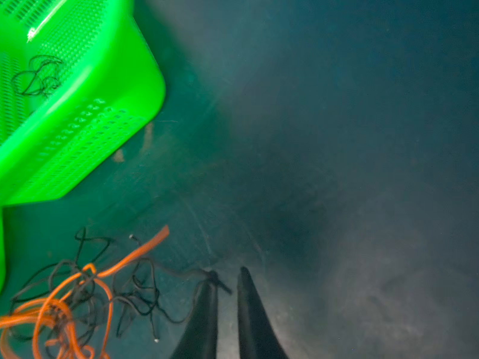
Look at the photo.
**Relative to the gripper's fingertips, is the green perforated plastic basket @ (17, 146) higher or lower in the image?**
The green perforated plastic basket @ (17, 146) is higher in the image.

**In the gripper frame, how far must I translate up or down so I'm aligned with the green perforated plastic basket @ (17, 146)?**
Move 3.8 cm up.

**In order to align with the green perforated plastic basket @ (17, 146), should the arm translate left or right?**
My answer: left.

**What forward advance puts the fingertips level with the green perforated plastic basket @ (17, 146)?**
Looks like 6.8 cm.

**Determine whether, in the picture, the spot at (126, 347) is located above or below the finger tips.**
In the picture, the spot at (126, 347) is below the finger tips.

